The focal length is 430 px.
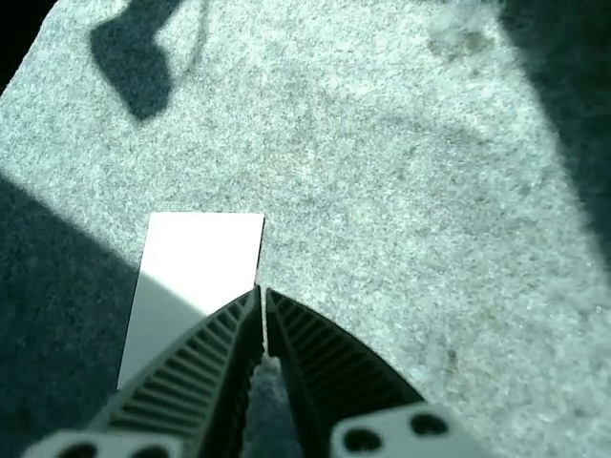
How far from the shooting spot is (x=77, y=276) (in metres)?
0.238

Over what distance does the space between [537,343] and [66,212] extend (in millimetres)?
249

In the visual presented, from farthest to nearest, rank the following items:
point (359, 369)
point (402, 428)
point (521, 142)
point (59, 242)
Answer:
point (59, 242) > point (521, 142) > point (359, 369) > point (402, 428)

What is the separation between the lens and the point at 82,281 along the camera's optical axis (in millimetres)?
235

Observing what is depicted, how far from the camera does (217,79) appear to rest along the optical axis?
0.238 meters

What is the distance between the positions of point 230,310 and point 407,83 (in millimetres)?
135

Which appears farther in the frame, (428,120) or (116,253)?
(116,253)

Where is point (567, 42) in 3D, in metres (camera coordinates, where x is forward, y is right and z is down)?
(0.176, 0.108, -0.076)

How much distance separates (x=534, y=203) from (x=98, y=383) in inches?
8.38

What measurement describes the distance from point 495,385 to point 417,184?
0.268 feet

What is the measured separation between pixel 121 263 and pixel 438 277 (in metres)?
0.161

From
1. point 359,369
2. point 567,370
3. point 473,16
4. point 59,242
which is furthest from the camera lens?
point 59,242

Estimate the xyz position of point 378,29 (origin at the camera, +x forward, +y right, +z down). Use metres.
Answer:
(0.209, 0.036, -0.097)

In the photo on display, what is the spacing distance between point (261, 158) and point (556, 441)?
6.48 inches

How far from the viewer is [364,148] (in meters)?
0.195

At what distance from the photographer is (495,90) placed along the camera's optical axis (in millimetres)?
181

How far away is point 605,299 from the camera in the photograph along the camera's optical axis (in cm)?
14.9

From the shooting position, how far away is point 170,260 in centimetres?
21.7

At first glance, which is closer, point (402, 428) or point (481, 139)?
point (402, 428)

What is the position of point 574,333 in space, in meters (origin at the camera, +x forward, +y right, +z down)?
(0.149, 0.094, 0.036)

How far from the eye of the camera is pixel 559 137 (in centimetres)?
16.8

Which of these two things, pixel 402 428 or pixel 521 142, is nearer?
pixel 402 428

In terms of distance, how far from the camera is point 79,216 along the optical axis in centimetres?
25.0
